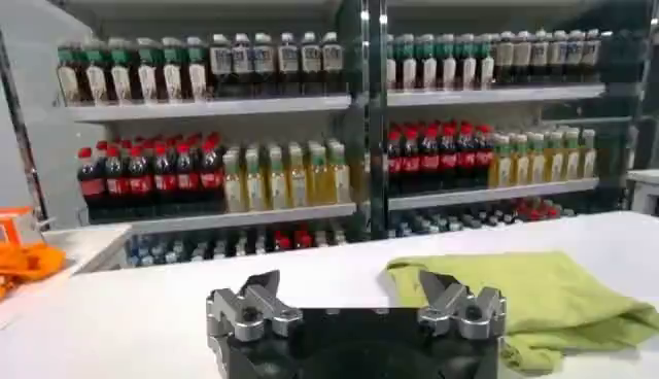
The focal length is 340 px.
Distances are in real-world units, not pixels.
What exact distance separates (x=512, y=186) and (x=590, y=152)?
1.145 ft

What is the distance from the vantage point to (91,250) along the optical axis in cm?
69.7

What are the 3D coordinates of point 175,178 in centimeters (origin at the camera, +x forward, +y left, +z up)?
(108.9, 49.8, 4.9)

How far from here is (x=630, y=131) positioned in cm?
123.2

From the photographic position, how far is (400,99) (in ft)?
3.813

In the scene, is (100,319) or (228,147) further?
(228,147)

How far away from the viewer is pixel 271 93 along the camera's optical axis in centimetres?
114.2

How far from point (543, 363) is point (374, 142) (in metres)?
0.808

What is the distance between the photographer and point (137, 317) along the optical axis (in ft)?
1.479

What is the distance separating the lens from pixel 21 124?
90.6 centimetres

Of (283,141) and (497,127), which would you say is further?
(497,127)

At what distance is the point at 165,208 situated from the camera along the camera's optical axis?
1.110m

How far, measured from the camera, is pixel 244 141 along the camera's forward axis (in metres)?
1.387

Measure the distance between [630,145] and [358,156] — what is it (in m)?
1.013

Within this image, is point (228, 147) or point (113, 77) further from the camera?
point (228, 147)

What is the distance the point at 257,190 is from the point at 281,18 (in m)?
0.666

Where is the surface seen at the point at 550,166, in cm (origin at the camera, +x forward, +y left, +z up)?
(131.7, -85.8, 10.8)

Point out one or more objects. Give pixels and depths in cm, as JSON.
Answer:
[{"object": "T-shirt", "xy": [515, 300], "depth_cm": 41.2}]
